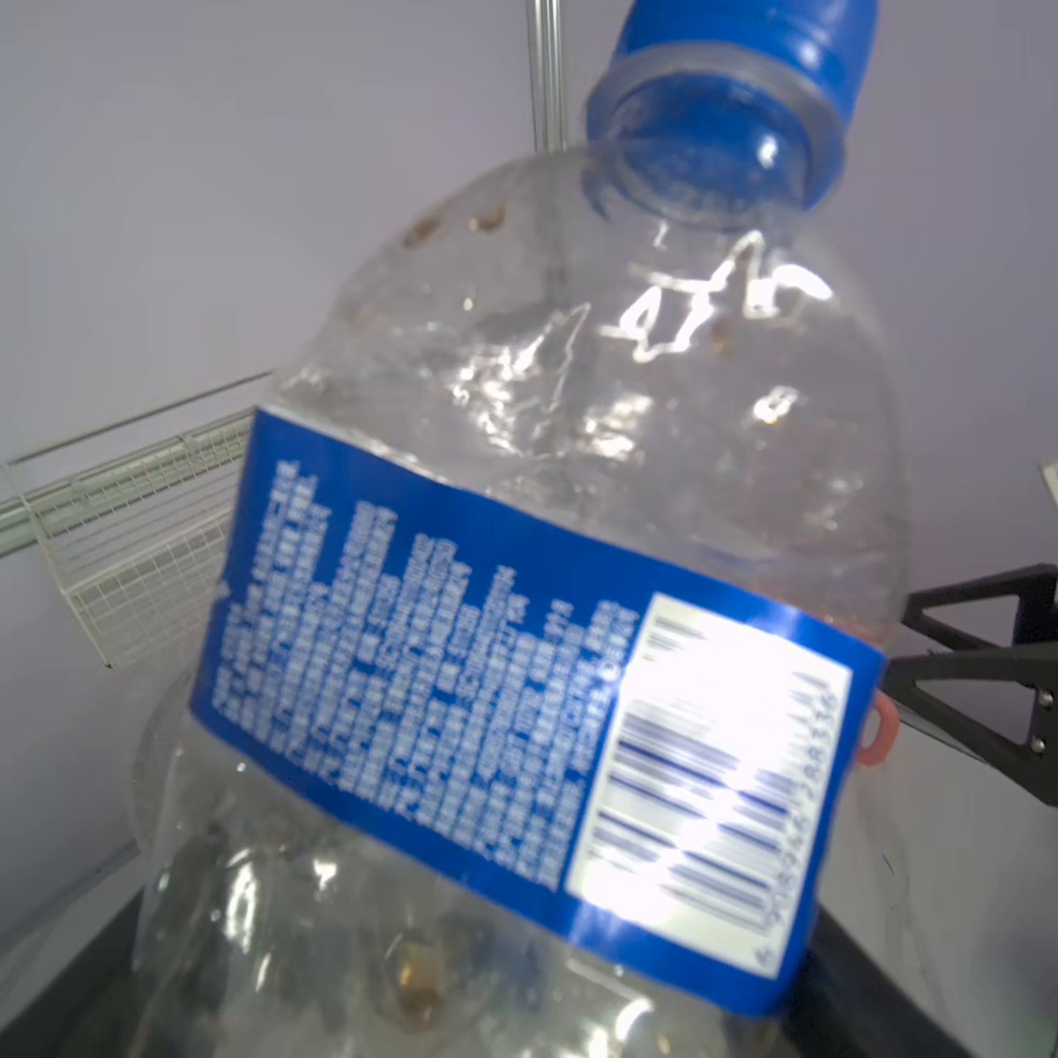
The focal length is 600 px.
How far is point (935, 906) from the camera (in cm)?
54.1
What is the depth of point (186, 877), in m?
0.073
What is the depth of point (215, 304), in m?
0.584
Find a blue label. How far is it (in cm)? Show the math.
Location: (552, 711)
Edges: (214, 605), (826, 833)
Apparent span = √((826 − 214)² + (833 − 605)²) = 653 px
Actual span ≈ 7.4 cm
Depth = focal length × actual span ÷ apparent span = 600 × 7.4 ÷ 653 = 6.8 cm
